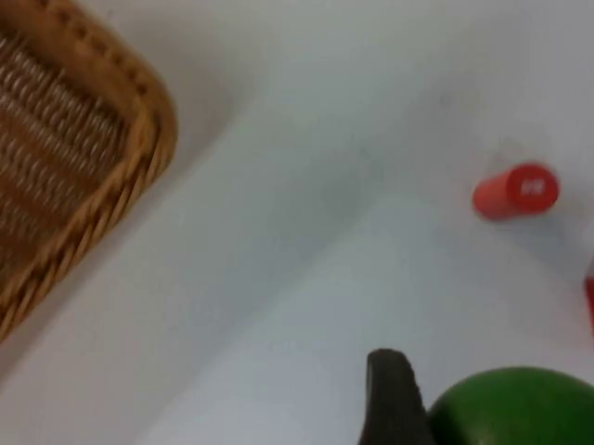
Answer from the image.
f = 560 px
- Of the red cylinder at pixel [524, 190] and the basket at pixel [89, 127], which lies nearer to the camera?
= red cylinder
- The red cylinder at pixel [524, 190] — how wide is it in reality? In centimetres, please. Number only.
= 2.6
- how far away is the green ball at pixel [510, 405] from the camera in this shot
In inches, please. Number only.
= 4.2
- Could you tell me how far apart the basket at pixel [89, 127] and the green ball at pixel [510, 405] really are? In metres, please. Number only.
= 0.338
